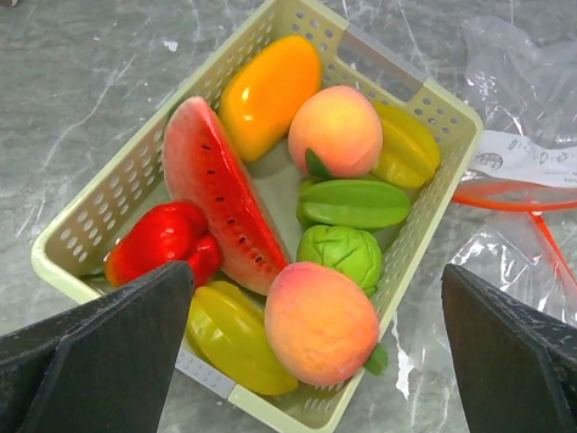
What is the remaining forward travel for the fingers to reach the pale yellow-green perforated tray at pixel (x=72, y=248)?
9.8 centimetres
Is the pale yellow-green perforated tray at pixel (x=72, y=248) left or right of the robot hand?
Left
